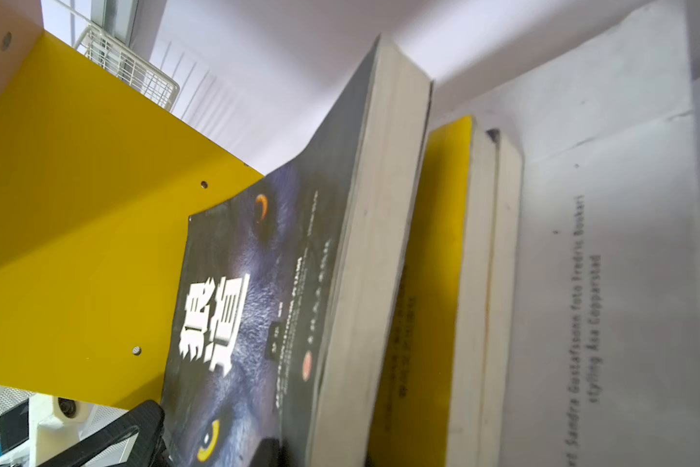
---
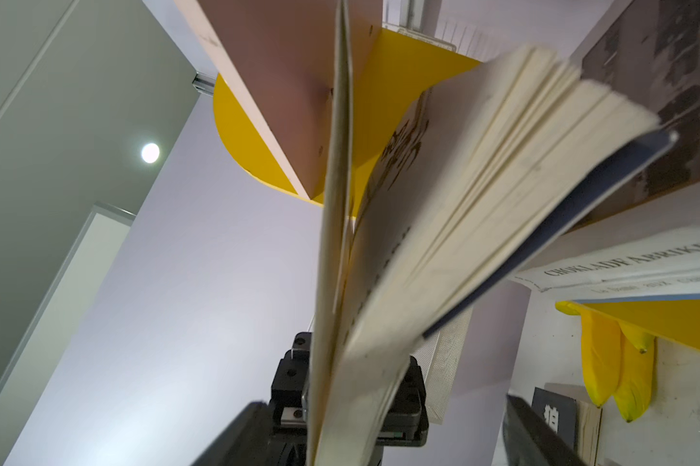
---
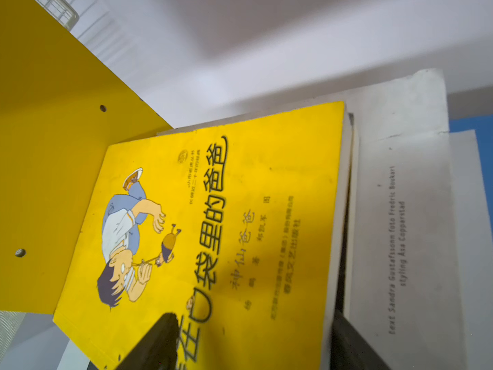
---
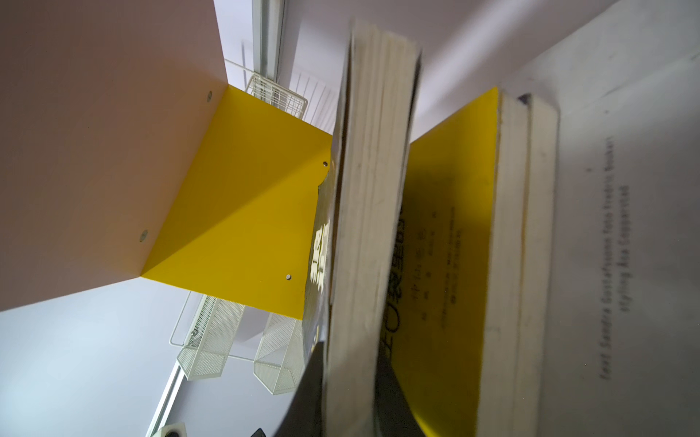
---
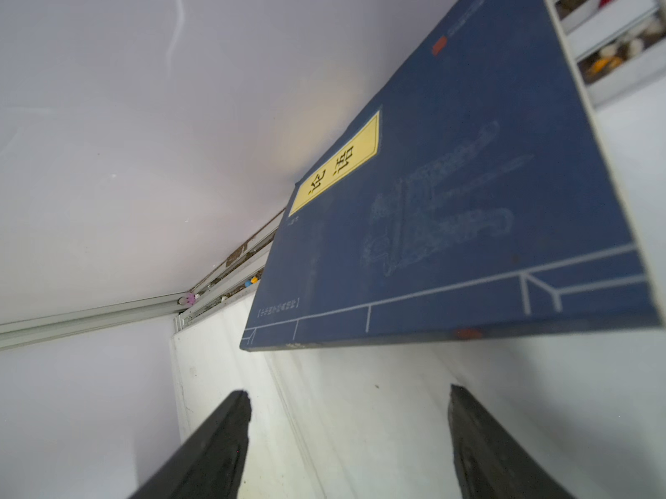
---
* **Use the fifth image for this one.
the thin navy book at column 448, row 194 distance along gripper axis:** 2.5 cm
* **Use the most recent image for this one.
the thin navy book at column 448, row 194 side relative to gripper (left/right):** Right
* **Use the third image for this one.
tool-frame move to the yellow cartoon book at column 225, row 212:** 1.2 cm left; 3.2 cm up; 3.1 cm forward
